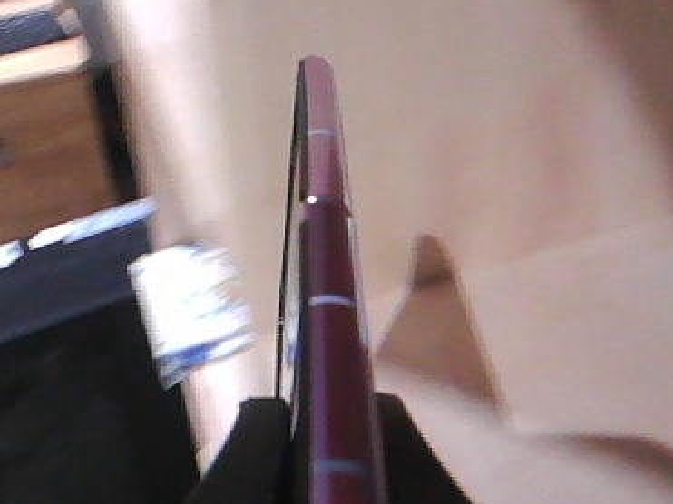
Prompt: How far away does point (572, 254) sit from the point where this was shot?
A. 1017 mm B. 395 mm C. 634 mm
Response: B

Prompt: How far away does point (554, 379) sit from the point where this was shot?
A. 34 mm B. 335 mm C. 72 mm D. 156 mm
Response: B

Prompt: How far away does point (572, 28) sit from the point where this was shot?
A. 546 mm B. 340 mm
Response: B

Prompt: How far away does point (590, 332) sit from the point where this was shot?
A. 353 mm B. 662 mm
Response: A

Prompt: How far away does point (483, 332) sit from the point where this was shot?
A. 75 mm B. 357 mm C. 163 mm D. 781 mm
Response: B

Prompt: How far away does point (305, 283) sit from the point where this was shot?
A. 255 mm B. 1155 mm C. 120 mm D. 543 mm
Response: C

